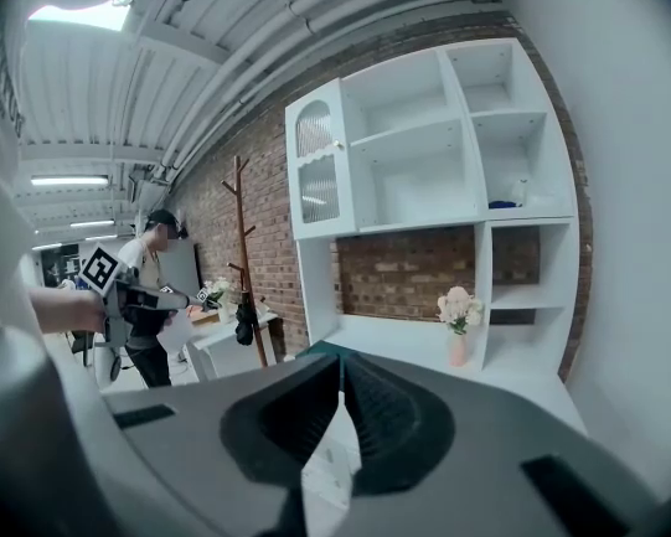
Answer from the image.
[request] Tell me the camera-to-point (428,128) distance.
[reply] Maybe 47.2 cm.
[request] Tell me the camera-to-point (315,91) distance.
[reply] Maybe 60.7 cm.
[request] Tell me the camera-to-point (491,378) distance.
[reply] Maybe 45.0 cm.
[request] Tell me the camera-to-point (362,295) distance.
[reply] Maybe 102.3 cm.
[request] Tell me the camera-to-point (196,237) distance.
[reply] Maybe 215.8 cm.
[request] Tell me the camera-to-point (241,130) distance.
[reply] Maybe 139.3 cm.
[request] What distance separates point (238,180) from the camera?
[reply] About 82.6 cm from the camera.
